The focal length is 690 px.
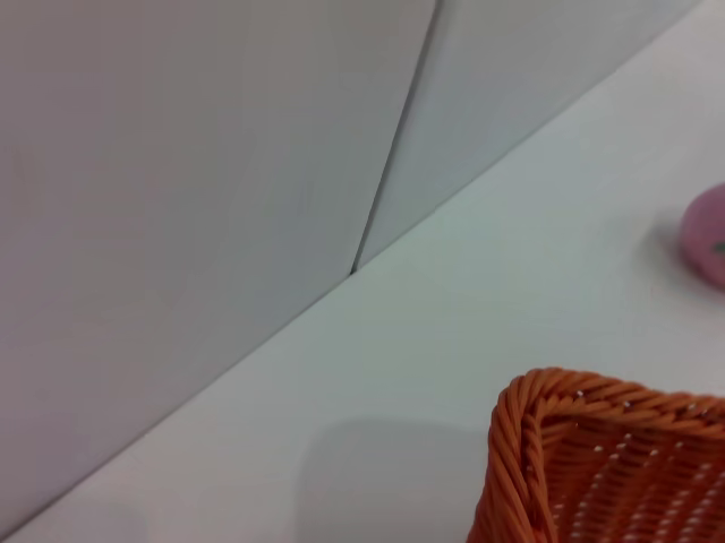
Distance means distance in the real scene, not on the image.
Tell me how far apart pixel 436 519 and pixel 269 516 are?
7.1cm

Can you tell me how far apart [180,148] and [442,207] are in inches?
9.81

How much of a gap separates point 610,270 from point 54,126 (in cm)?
33.8

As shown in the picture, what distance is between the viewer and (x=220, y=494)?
0.951 feet

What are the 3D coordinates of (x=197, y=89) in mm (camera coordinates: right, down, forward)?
(-42, -49, 185)

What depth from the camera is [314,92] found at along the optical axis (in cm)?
23.1

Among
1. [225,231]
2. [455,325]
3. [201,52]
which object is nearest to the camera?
[201,52]

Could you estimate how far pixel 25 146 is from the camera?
154 mm

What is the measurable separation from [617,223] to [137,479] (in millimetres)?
321

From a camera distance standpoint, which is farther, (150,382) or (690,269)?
(690,269)

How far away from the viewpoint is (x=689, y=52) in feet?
1.941

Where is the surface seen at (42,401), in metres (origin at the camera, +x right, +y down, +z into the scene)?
(-0.100, 0.041, 0.224)

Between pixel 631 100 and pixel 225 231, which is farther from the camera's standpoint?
pixel 631 100

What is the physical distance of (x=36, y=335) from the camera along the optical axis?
20.0cm

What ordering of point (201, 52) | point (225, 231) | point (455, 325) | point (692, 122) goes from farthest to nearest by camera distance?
point (692, 122) → point (455, 325) → point (225, 231) → point (201, 52)

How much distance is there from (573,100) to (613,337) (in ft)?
0.697

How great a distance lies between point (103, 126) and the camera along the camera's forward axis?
0.549ft

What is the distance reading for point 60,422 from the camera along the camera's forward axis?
0.241 meters

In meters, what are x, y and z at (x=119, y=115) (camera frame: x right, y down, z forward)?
(-0.057, -0.039, 0.170)

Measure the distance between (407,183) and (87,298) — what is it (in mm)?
190

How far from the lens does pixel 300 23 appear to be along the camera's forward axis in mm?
201

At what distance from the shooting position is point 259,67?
199mm
